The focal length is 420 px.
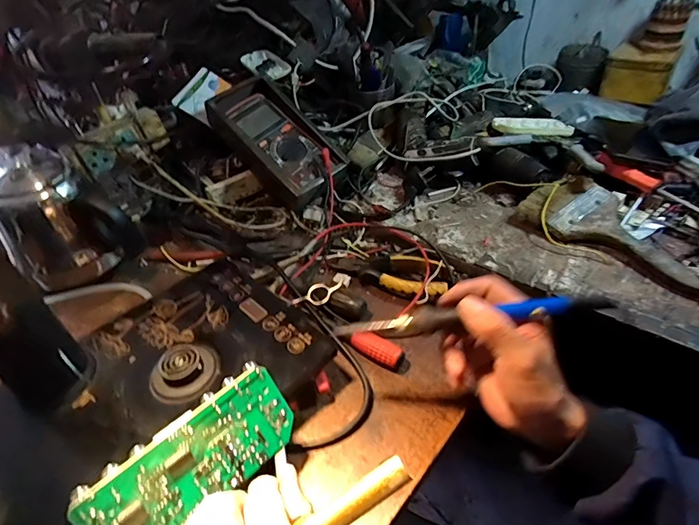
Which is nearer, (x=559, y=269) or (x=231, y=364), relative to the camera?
(x=231, y=364)

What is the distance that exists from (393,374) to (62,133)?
20.67 inches

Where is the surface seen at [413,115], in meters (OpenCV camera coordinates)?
(0.101, -0.231, 0.669)

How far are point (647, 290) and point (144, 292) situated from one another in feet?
1.890

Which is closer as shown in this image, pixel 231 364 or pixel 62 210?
pixel 231 364

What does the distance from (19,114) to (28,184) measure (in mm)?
82

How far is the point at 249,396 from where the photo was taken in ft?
1.087

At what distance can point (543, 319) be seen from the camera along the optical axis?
0.333 metres

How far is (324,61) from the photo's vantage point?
82.6 centimetres

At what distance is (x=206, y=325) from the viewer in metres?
0.429

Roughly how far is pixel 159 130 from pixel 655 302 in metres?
0.654

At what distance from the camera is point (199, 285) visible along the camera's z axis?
0.470m

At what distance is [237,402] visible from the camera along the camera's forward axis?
1.070ft

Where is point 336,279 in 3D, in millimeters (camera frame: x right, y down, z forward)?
(-17, 21, 527)

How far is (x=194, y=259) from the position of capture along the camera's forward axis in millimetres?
564

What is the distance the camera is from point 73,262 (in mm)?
538

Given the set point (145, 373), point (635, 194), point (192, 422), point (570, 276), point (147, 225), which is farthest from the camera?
point (147, 225)

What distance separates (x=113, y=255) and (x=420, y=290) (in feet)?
1.336

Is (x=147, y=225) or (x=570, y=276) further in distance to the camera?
(x=147, y=225)

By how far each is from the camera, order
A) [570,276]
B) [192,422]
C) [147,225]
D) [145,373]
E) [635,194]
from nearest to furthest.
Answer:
[192,422]
[145,373]
[570,276]
[635,194]
[147,225]

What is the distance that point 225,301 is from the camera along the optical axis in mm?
450

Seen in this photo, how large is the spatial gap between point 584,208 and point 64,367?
1.894ft

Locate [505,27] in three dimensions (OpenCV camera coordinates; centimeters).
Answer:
(31.1, -46.9, 84.5)
